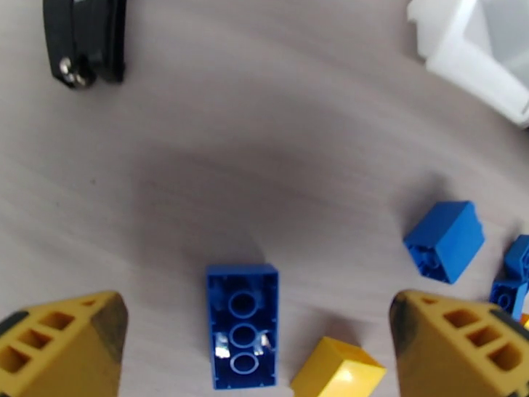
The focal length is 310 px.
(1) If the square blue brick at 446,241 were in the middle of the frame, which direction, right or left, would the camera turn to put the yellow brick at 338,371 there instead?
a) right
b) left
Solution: b
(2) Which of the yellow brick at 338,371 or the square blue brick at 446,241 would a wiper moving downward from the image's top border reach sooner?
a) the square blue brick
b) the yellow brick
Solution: a
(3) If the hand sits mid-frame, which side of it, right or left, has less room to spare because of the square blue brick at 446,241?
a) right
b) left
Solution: a
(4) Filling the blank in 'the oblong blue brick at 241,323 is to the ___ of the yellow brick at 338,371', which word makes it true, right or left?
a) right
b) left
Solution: b
